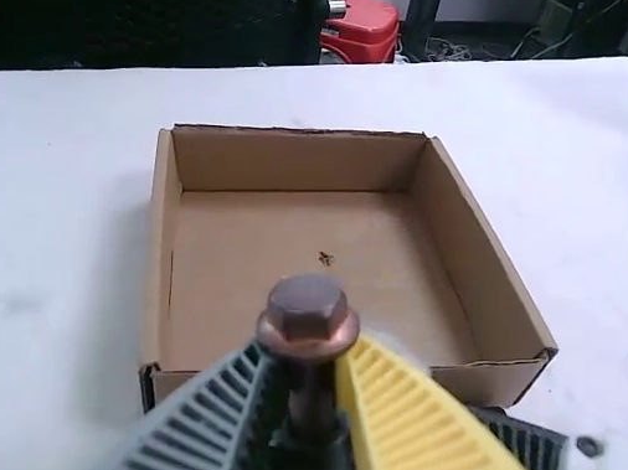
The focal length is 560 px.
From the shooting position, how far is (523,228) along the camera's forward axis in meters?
0.35

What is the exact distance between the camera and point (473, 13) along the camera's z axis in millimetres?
2082

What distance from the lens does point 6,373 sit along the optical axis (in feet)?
0.77

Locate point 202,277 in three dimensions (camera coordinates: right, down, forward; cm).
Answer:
(-5.8, 2.2, 29.6)

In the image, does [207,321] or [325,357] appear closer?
[325,357]

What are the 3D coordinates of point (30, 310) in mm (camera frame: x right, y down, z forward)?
(-129, 35, 259)

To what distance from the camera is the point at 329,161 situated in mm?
349

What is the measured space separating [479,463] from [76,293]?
0.23 m

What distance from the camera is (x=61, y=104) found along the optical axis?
0.39 m

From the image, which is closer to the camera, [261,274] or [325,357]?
[325,357]

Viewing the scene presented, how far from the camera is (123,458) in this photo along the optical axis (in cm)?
8.8

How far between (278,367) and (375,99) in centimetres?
36.6

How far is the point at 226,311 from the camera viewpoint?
0.28m

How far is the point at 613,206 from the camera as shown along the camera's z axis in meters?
0.38

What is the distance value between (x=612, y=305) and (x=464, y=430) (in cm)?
25.6

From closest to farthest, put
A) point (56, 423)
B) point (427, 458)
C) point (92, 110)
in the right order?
point (427, 458) → point (56, 423) → point (92, 110)

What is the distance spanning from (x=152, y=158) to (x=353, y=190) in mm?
130
